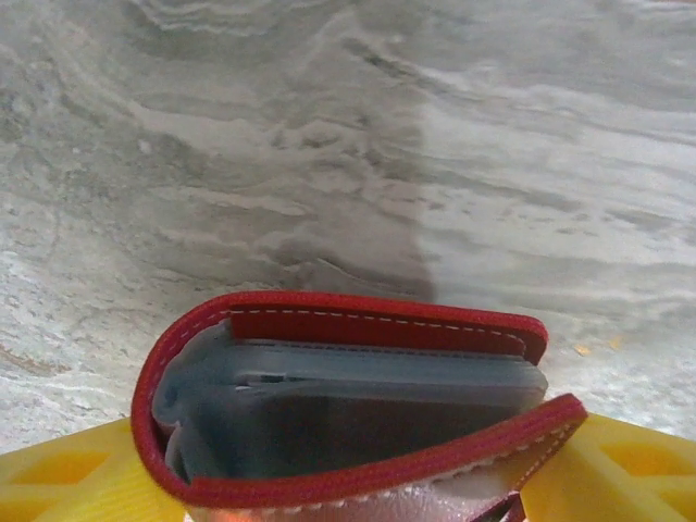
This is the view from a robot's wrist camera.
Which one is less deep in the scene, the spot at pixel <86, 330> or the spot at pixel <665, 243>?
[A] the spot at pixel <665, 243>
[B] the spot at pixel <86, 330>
A
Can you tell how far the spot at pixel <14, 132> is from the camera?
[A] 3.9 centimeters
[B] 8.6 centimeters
B
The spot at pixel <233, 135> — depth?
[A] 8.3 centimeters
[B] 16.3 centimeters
A
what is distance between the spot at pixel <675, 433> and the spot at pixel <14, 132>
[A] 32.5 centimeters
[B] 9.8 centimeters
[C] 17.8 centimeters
C
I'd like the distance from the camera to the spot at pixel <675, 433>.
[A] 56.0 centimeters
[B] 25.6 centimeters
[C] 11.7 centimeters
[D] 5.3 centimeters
C
